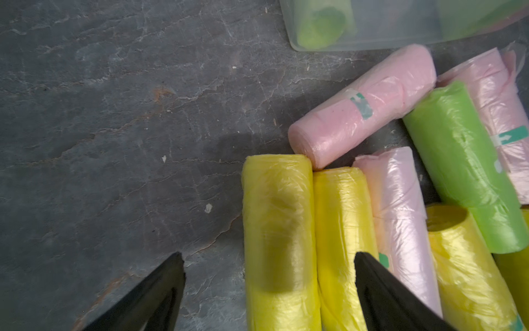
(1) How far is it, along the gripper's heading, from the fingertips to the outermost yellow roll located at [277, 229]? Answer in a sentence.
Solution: Measured along the approach axis, the fingertips are short of the outermost yellow roll located at [277, 229] by 1.3 in.
